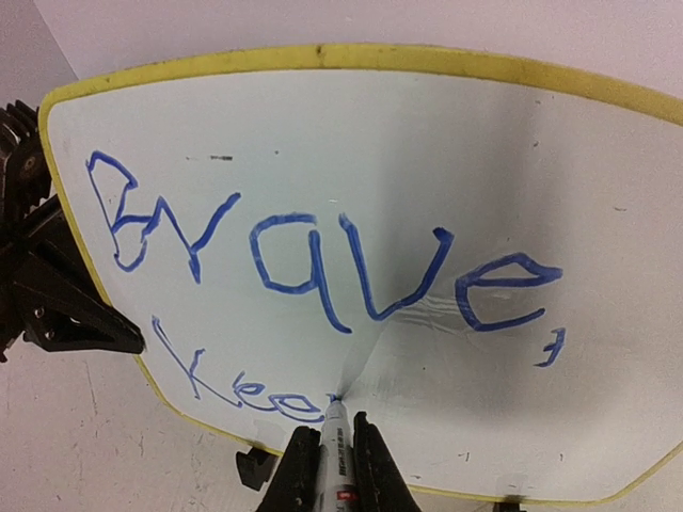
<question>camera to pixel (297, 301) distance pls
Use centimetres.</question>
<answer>11.8 cm</answer>
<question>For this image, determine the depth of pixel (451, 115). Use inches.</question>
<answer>2.8 in</answer>
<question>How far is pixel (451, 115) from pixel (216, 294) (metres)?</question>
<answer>0.100 m</answer>
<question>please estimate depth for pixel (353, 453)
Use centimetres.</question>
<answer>7.9 cm</answer>
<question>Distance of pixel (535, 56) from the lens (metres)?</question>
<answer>0.327 m</answer>
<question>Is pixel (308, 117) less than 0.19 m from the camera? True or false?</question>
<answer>true</answer>
